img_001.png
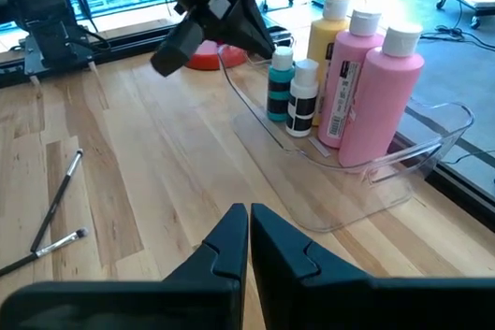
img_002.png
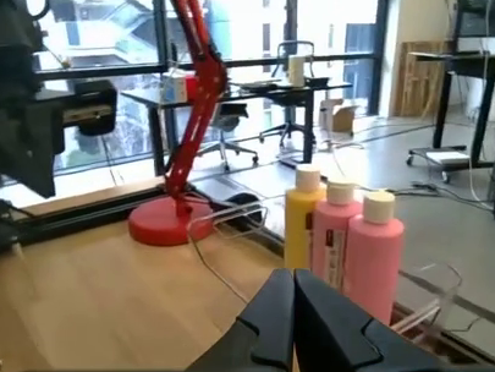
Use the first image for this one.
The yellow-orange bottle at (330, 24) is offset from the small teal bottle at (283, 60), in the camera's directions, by 45 millimeters right, 26 millimeters up and 44 millimeters back.
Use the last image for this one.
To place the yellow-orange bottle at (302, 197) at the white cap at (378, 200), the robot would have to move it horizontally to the right in the image.
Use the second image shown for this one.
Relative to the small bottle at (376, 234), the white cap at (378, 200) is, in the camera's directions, 2 millimeters right, 30 millimeters up and 1 millimeter forward.
